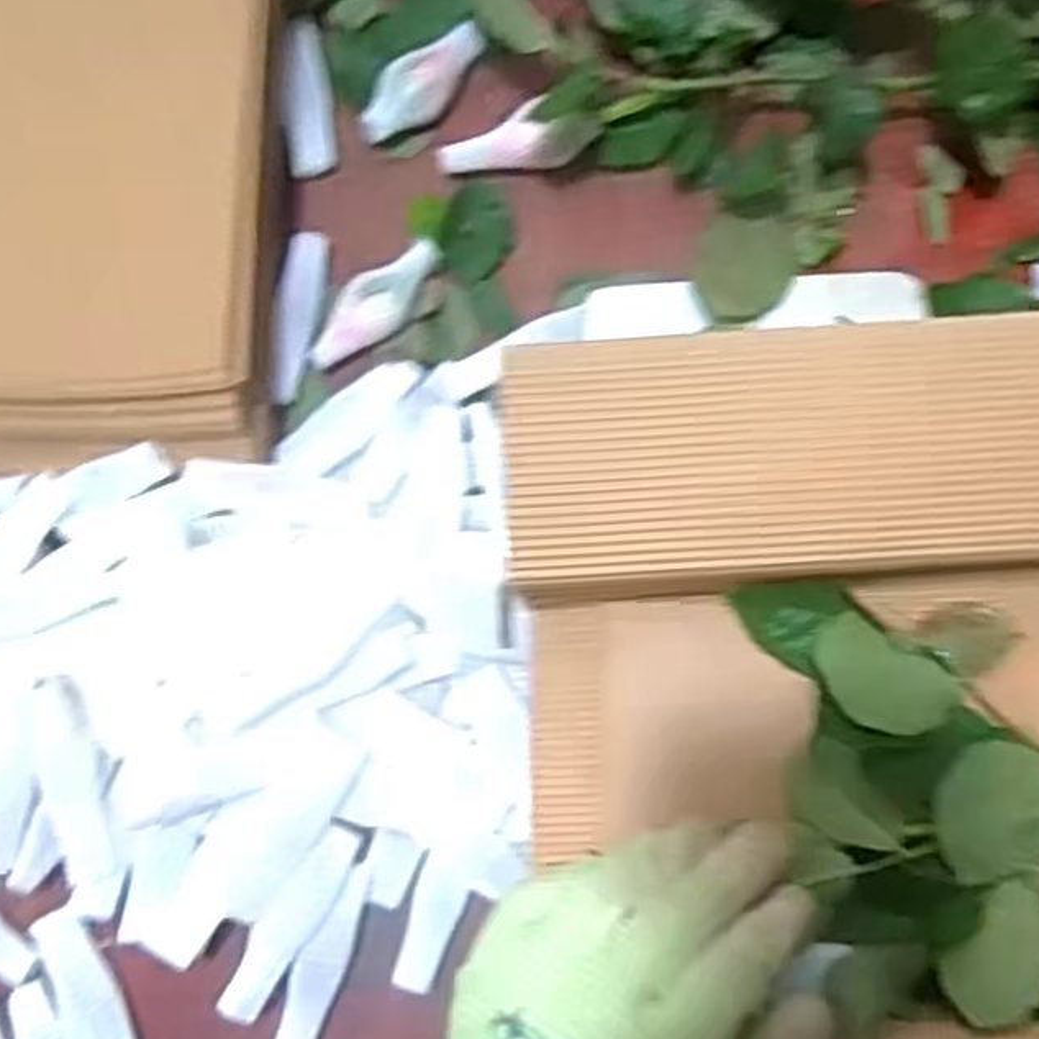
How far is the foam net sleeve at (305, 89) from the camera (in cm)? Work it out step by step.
Edges: (300, 19), (312, 179)
True span ≈ 8.6 cm
Span in the image = √((312 - 300)² + (179 - 19)²) = 160 px
Focal length ≈ 1100 px
Depth = focal length × true span / span in the image = 1100 × 8.6 / 160 = 59.1 cm
